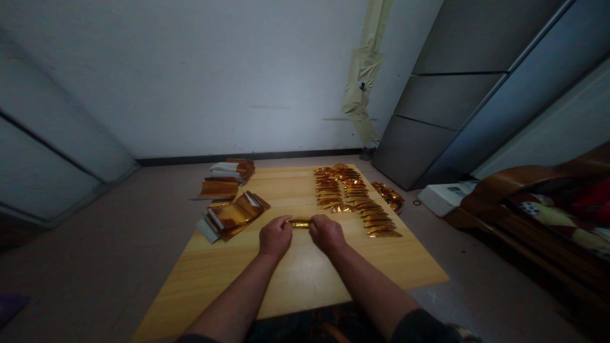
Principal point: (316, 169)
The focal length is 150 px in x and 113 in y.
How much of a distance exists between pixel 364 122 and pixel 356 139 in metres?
0.279

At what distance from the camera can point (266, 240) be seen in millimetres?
344

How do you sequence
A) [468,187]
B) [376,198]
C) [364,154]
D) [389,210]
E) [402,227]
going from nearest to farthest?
[402,227]
[389,210]
[376,198]
[468,187]
[364,154]

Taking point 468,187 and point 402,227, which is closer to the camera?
point 402,227

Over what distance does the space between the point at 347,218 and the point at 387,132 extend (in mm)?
1272

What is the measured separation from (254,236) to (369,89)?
5.577 ft

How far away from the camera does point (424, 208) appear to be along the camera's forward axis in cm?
119.4

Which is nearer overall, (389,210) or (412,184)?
(389,210)

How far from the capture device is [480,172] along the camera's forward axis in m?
1.419

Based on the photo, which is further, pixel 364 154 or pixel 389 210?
pixel 364 154

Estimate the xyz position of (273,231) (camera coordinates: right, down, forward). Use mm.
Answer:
(-100, 191, 351)

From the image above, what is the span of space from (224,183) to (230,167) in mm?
83

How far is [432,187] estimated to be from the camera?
116.4 cm

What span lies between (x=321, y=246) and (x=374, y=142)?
184.9cm

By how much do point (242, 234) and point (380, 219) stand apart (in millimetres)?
408

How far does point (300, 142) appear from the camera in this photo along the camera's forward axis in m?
1.664

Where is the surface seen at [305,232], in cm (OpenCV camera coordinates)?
(-3.2, 23.5, 42.1)

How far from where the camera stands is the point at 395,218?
46.9cm

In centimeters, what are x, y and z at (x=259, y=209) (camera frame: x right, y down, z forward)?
(-17.7, 16.6, 46.4)

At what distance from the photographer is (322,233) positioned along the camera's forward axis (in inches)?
14.39

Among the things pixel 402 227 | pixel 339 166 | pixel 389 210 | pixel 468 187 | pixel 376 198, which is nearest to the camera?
pixel 402 227

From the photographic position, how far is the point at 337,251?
13.47 inches

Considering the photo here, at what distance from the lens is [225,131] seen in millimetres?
1511
